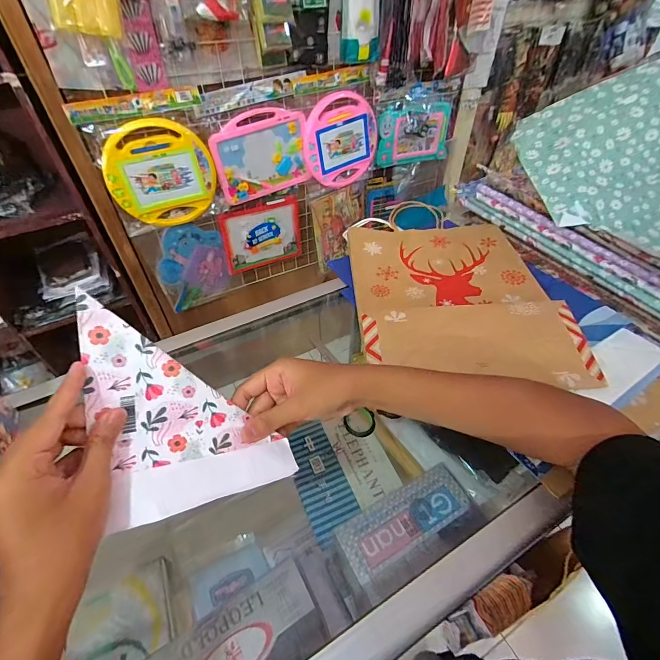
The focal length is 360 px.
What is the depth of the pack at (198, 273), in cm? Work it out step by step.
Edge pixels: (187, 224), (187, 310)
True size ≈ 29.6 cm
Size in the image = 310 − 224 = 86 px
Depth = focal length × true size ÷ size in the image = 360 × 29.6 ÷ 86 = 123.9 cm
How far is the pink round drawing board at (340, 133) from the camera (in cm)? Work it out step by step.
Edge pixels: (341, 90), (341, 187)
True size ≈ 32.0 cm
Size in the image = 187 − 90 = 97 px
Depth = focal length × true size ÷ size in the image = 360 × 32.0 ÷ 97 = 118.8 cm
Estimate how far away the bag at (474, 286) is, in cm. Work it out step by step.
Edge pixels: (359, 328), (598, 362)
True size ≈ 34.5 cm
Size in the image = √((598 − 359)² + (362 − 328)²) = 241 px
Depth = focal length × true size ÷ size in the image = 360 × 34.5 ÷ 241 = 51.5 cm
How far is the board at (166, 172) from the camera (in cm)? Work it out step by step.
Edge pixels: (101, 173), (216, 173)
True size ≈ 32.2 cm
Size in the image = 216 − 101 = 115 px
Depth = focal length × true size ÷ size in the image = 360 × 32.2 ÷ 115 = 100.8 cm
